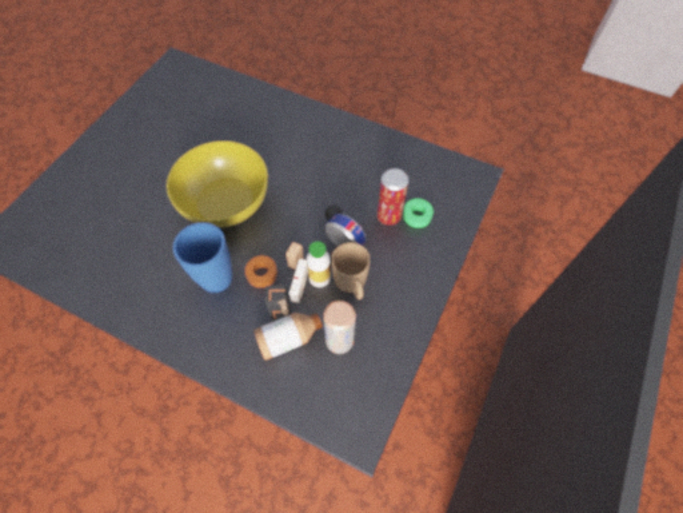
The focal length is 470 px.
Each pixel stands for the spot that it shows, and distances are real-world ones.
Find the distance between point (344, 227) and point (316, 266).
approximately 103 millimeters

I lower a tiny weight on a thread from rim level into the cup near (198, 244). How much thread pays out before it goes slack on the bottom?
approximately 132 millimeters

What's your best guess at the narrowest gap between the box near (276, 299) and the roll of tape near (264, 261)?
approximately 44 millimeters

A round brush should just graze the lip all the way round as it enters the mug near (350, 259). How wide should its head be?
approximately 69 millimeters

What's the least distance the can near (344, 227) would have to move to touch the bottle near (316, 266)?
approximately 57 millimeters

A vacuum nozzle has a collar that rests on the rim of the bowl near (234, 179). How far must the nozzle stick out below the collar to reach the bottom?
approximately 74 millimeters

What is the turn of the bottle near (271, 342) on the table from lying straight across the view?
approximately 24°

